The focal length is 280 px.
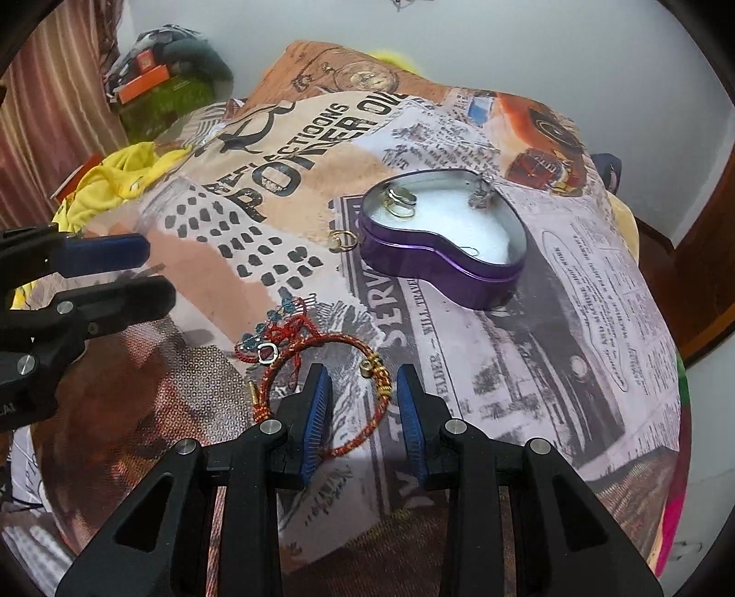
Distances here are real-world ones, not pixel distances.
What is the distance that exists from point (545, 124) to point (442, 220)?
55.1 centimetres

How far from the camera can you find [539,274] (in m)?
0.159

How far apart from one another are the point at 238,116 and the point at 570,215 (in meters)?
0.596

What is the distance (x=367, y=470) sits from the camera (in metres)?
0.098

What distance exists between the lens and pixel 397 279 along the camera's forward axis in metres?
0.161

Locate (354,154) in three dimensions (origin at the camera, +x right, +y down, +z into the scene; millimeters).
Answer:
(-3, -126, 218)

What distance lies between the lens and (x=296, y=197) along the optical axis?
20.8 cm

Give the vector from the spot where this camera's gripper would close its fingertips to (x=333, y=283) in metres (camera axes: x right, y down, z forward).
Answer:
(-0.015, -0.048, 0.029)

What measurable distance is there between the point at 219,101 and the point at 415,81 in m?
1.406

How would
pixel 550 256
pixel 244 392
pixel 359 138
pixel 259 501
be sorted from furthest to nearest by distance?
pixel 359 138 → pixel 550 256 → pixel 244 392 → pixel 259 501

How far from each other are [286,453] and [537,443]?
0.072 metres

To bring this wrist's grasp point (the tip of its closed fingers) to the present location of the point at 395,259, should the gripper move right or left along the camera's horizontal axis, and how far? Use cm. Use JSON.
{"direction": "right", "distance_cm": 1.9}

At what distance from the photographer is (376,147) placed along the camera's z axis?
222mm

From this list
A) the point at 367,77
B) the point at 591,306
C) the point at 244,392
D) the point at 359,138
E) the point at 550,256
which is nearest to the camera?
the point at 244,392

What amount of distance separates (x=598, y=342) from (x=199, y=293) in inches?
9.26

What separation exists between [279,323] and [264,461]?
0.086 m

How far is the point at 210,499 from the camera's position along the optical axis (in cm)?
5.7

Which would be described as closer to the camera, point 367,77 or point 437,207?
point 437,207

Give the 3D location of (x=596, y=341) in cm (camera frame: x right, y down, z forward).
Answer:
(14.7, 2.3, 12.8)

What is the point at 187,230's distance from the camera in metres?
0.162

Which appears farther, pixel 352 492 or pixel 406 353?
pixel 406 353

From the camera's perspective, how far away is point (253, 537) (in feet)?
0.129

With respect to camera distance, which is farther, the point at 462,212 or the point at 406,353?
the point at 462,212

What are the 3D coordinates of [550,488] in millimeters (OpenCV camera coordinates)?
(48, 46, 47)

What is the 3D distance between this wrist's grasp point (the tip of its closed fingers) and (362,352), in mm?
14

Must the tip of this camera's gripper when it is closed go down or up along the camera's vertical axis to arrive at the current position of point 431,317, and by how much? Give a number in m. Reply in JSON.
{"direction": "up", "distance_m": 0.030}

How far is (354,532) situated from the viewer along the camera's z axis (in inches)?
3.20
